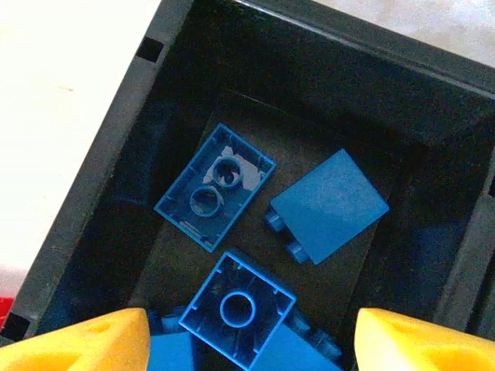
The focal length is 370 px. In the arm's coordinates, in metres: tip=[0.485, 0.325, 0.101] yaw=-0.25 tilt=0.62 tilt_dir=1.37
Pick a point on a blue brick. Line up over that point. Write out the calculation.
Blue brick: at (226, 172)
Spot straight below the gripper: (257, 300)
Gap right in the picture ≈ -0.014 m
Gap up in the picture ≈ 0.055 m
Picture right, in the arm's axes = (cos(yaw), sin(yaw)) = (cos(-0.25), sin(-0.25)) = (0.969, -0.247)
Picture up, in the arm's axes = (-sin(yaw), cos(yaw)) = (0.247, 0.969)
Move = gap right × picture right + gap up × picture up = -0.014 × (0.969, -0.247) + 0.055 × (0.247, 0.969) = (0.000, 0.057) m
New position = tip + move = (0.485, 0.325) + (0.000, 0.057) = (0.485, 0.382) m
Length of the move = √(0.000² + 0.057²) = 0.057 m
Lined up to begin with (within 0.02 m)? 0.057 ≥ 0.02, so no
